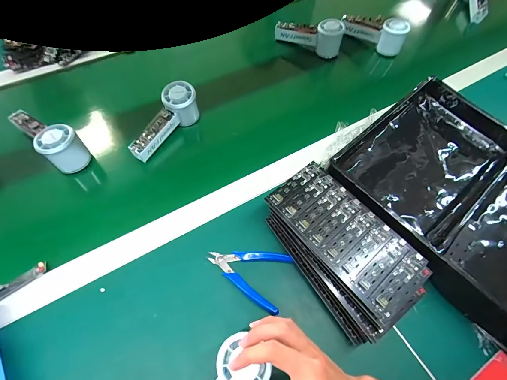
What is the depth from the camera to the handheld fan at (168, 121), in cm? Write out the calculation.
Edges: (190, 84), (143, 162)
Actual size parallel to the image plane ~ 15.9 cm
Size in pixels = sqrt((190 - 143)**2 + (162 - 84)**2) = 91 px
Focal length ~ 280 px
Depth = focal length * actual size / size in pixels = 280 * 15.9 / 91 = 48.9 cm
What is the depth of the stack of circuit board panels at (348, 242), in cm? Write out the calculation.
Edges: (291, 177), (401, 317)
Actual size parallel to the image plane ~ 24.7 cm
Size in pixels = sqrt((401 - 291)**2 + (317 - 177)**2) = 178 px
Depth = focal length * actual size / size in pixels = 280 * 24.7 / 178 = 38.9 cm
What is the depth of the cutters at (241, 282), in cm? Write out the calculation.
Edges: (207, 258), (292, 258)
Actual size parallel to the image plane ~ 11.9 cm
Size in pixels = 292 - 207 = 85 px
Depth = focal length * actual size / size in pixels = 280 * 11.9 / 85 = 39.2 cm
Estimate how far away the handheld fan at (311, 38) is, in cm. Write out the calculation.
Edges: (277, 21), (341, 42)
Actual size parallel to the image plane ~ 15.4 cm
Size in pixels = sqrt((341 - 277)**2 + (42 - 21)**2) = 67 px
Depth = focal length * actual size / size in pixels = 280 * 15.4 / 67 = 64.4 cm
